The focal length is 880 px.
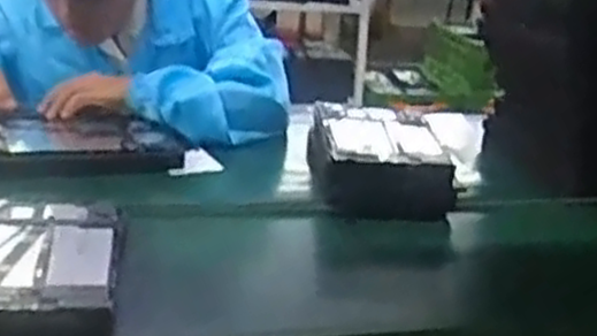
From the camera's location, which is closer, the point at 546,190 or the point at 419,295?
the point at 419,295

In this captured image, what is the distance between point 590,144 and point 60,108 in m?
0.687

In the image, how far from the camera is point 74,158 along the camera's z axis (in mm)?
1062

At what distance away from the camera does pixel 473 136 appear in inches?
49.93

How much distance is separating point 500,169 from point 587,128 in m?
0.147

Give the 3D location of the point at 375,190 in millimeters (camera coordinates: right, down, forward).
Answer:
(89, 26, 1012)

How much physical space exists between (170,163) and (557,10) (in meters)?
0.516

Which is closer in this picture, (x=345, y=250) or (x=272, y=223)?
(x=345, y=250)

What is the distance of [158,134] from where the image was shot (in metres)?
1.144

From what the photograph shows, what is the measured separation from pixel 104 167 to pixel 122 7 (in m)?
0.246

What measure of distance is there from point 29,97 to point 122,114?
0.261m

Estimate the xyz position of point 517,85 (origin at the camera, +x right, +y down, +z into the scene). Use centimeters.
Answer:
(29.6, -11.1, 119.3)

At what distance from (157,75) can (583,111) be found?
21.85 inches

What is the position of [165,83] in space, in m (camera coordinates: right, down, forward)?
(-0.172, -0.108, 1.164)

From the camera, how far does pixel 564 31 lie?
3.653ft

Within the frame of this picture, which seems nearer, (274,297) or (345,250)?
(345,250)

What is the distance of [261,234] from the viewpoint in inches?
44.12

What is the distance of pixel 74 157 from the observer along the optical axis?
1060 mm

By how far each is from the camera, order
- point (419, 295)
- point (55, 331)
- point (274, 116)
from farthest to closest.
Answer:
point (274, 116)
point (419, 295)
point (55, 331)

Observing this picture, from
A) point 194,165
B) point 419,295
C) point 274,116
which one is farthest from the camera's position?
point 274,116

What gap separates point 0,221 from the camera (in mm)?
876

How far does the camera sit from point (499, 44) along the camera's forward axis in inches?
47.36

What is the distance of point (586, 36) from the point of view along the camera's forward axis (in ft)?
3.615
